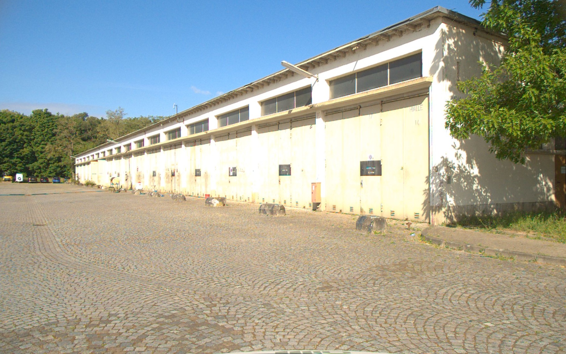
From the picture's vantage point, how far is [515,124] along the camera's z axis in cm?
972

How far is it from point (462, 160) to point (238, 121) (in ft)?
48.5

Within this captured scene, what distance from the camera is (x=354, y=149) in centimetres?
1675

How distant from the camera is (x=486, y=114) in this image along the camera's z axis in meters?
10.4

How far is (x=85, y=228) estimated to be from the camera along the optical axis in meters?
15.0

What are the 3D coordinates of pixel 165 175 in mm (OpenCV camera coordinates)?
(-10096, 103, 39218)

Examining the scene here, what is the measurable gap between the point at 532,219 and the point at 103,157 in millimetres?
67934

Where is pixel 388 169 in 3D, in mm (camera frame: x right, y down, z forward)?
(3228, -131, 15223)

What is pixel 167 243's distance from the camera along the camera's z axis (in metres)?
11.3

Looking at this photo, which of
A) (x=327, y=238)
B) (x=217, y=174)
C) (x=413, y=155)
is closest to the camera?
(x=327, y=238)

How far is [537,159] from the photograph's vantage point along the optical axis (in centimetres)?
1498

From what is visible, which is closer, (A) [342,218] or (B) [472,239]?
(B) [472,239]

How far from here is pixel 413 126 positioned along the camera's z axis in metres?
14.2

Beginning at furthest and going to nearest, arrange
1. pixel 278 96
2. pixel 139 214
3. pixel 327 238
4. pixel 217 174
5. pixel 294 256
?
pixel 217 174 > pixel 278 96 > pixel 139 214 > pixel 327 238 > pixel 294 256

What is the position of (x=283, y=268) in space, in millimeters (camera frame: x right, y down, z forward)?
(-69, 1546, 8198)

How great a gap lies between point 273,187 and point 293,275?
1463cm

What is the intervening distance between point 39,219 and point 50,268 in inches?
472

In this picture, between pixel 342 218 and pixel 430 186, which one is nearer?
pixel 430 186

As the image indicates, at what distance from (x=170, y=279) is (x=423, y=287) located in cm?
377

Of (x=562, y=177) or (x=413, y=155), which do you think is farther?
(x=562, y=177)

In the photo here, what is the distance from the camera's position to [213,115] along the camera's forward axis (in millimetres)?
28672

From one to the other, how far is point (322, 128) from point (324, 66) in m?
2.22

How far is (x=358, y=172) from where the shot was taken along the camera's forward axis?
54.5 feet
